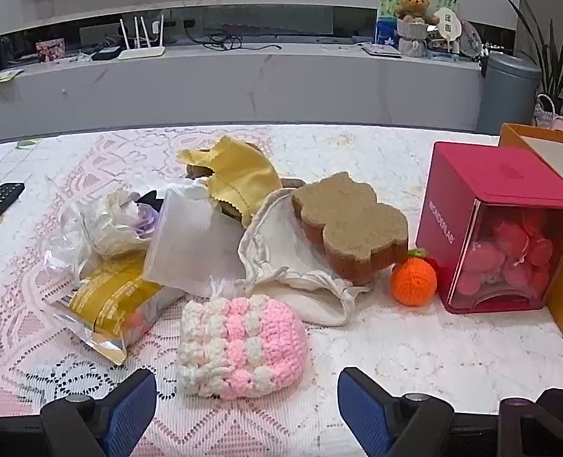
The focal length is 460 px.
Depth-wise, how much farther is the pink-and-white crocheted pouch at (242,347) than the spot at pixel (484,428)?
22.2cm
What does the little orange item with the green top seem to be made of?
It seems to be made of crocheted or knitted yarn.
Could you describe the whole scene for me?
A cluttered pile of soft items, pouches and plastic packaging sits on a covered table, with a small orange fruit-shaped item and a dark pink box to the right. Behind the table is a long pale counter holding a white device with upright antennas, some cables and a teddy bear. The dark and blue ends of a gripper show along the bottom edge.
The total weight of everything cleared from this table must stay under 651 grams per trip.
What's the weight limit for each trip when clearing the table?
Each trip must stay under 651 grams.
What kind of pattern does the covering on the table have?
Pink and white lace-like pattern
